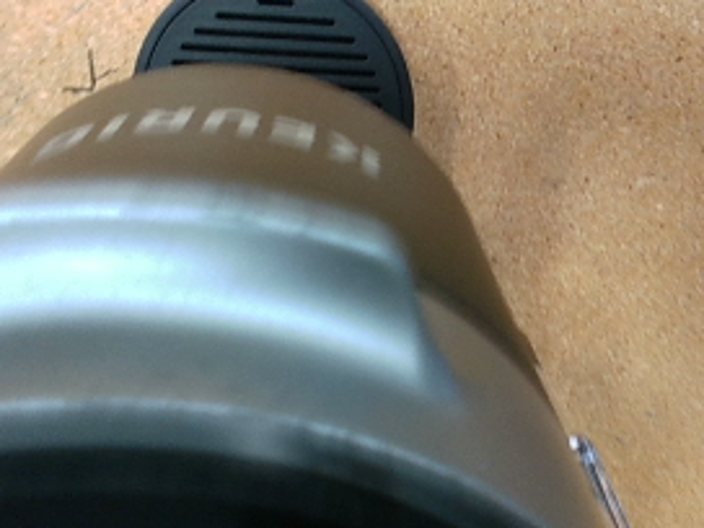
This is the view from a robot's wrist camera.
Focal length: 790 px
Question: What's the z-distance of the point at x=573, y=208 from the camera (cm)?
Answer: 39.4

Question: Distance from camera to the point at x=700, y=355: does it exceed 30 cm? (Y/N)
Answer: Y

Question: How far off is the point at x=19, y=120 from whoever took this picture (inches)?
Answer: 14.4

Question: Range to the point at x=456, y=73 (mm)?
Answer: 363

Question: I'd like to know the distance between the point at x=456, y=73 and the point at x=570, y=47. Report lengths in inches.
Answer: 2.0

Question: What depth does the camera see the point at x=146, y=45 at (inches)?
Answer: 12.7

